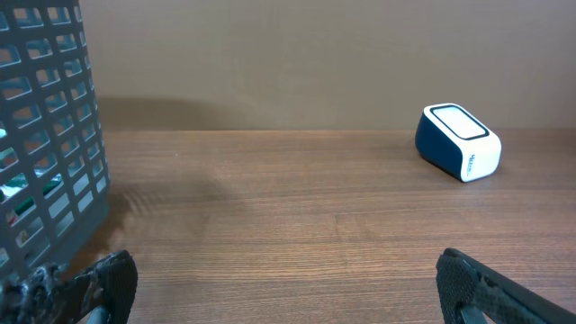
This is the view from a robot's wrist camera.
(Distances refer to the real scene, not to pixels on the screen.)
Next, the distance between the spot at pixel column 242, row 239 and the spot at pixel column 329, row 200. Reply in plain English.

The distance of the spot at pixel column 242, row 239 from the spot at pixel column 329, row 200 is about 5.4 inches.

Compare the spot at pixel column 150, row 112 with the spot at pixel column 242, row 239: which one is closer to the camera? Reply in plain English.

Comparing the spot at pixel column 150, row 112 and the spot at pixel column 242, row 239, the smaller distance from the camera belongs to the spot at pixel column 242, row 239.

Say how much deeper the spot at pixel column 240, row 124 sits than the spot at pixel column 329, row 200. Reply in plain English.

Relative to the spot at pixel column 329, row 200, the spot at pixel column 240, row 124 is further back by 8.1 inches.

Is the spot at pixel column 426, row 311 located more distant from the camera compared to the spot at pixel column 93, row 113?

no

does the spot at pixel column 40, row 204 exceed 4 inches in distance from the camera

yes

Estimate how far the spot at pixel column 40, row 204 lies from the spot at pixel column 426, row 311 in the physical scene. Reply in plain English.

In the real scene, the spot at pixel column 426, row 311 and the spot at pixel column 40, row 204 are separated by 13.9 inches, point to point.

